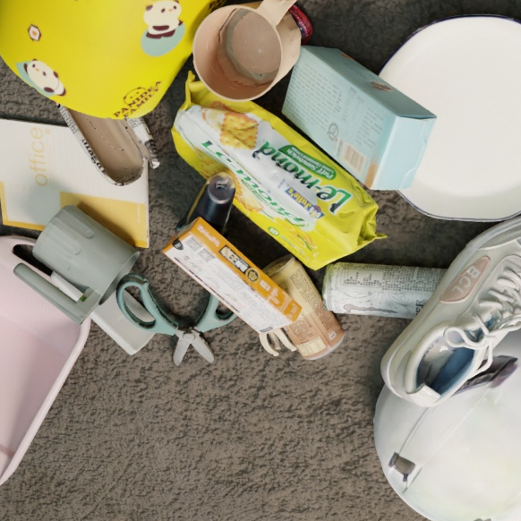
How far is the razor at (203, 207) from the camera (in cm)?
90.0
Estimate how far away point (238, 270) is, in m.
0.888
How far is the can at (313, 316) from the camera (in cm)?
95.5
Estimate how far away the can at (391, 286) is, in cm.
90.8
